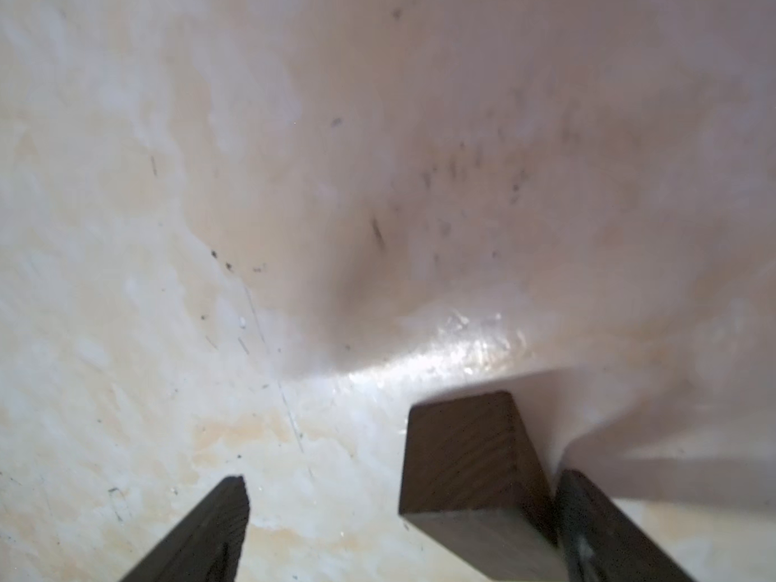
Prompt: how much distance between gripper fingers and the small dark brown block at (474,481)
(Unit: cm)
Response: about 2.2 cm

